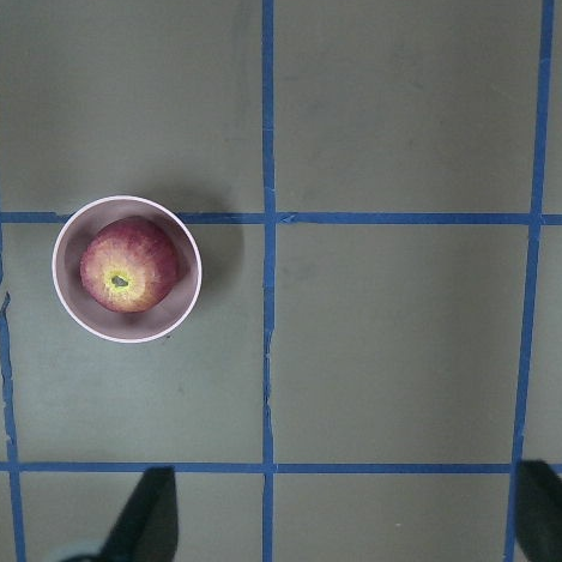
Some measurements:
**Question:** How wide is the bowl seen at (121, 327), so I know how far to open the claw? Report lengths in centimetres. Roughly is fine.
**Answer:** 12 centimetres

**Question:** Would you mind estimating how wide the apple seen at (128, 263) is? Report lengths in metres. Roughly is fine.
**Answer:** 0.08 metres

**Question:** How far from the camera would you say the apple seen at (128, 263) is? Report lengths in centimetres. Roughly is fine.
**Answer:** 44 centimetres

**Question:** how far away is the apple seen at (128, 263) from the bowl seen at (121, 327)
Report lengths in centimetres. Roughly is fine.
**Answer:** 6 centimetres

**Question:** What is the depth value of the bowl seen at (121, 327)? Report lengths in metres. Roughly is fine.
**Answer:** 0.47 metres

